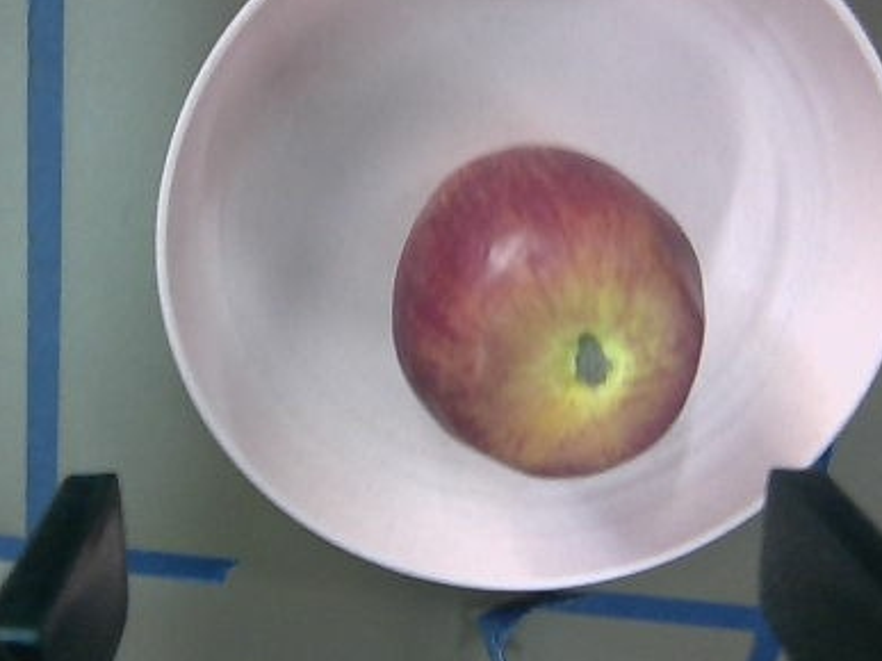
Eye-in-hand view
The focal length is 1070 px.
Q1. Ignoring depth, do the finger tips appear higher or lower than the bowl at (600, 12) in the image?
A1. lower

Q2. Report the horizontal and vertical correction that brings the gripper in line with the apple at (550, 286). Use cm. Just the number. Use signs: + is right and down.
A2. (3, -1)

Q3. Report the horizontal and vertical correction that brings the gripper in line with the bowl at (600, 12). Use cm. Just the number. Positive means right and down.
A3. (5, -7)

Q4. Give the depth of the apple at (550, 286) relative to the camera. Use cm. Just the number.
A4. 23

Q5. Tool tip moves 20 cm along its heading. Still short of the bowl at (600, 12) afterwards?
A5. no

